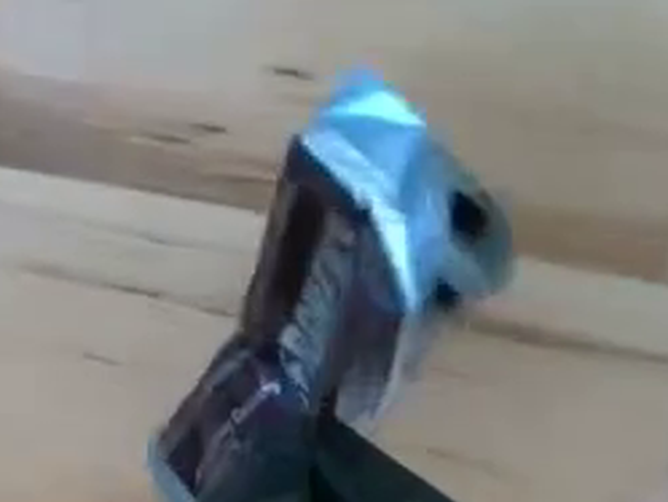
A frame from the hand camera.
(1) What's the range from the camera to the spot at pixel (38, 4)? Answer in mm. Roughly is fine.
Solution: 138
(2) Estimate, in the real 3D scene, the distance from the spot at pixel (325, 30) to the spot at pixel (497, 374). Answer in mm. Roughly is fine.
Solution: 58
(3) Camera-to-spot at pixel (497, 374) range? Answer in mm. Roughly is fine.
Solution: 136
(4) depth of the spot at pixel (215, 310)
Answer in mm. Roughly is fine.
Solution: 144
(5) Estimate how far from the lens the spot at pixel (307, 44) is. Answer in mm. Roughly is fine.
Solution: 131
(6) distance camera the spot at pixel (478, 116)
Answer in mm. Roughly is fine.
Solution: 128
